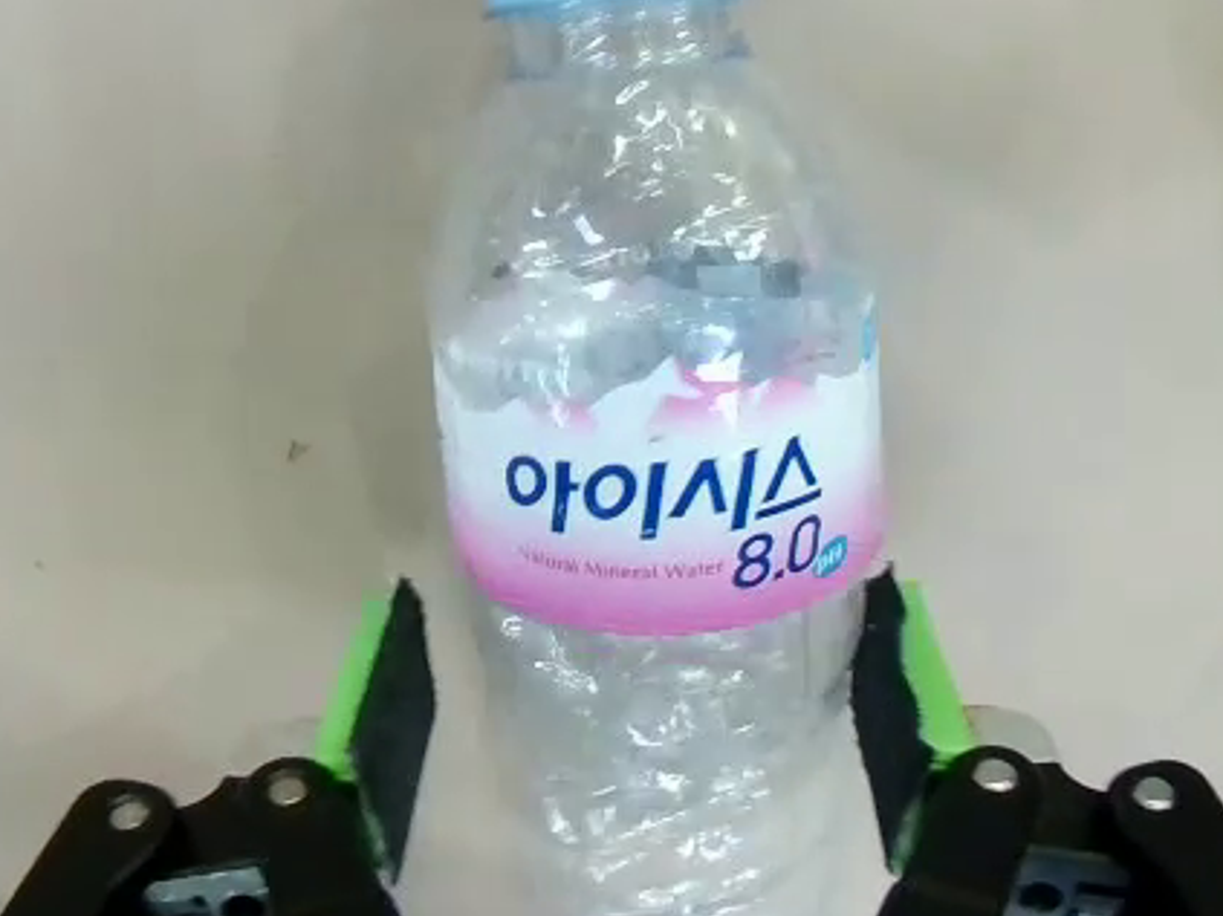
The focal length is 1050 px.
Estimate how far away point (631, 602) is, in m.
0.120
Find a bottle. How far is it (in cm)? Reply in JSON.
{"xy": [657, 310], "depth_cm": 10.9}
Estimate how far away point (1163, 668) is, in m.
0.199
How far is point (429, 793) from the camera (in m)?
0.188
